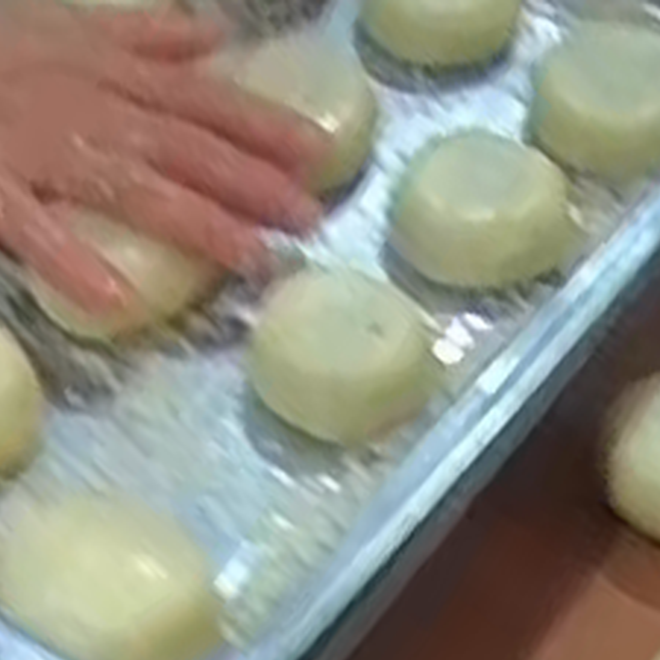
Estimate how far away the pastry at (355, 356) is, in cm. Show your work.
Endpoints: (246, 364), (439, 364)
Physical size ≈ 5.7 cm
Size in pixels = 439 - 246 = 193 px
Focal length ≈ 1700 px
Depth = focal length * physical size / size in pixels = 1700 * 5.7 / 193 = 50.2 cm
